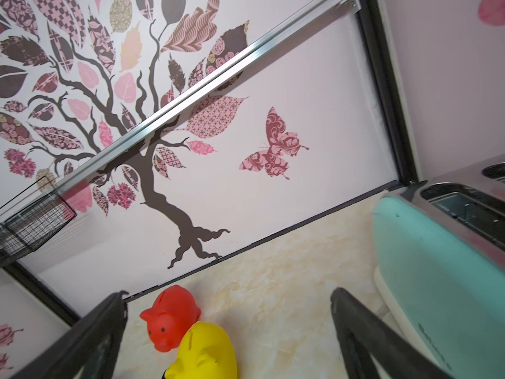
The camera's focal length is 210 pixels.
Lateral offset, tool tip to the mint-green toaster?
right by 20.1 cm
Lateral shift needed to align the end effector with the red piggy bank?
left by 11.4 cm
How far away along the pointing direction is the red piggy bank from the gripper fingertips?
22.8 cm
